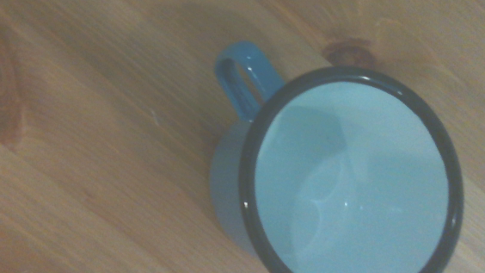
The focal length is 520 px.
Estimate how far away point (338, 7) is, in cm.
29.2
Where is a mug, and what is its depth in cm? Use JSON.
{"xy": [336, 176], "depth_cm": 26.9}
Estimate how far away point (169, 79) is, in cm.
26.3
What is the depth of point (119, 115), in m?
0.254
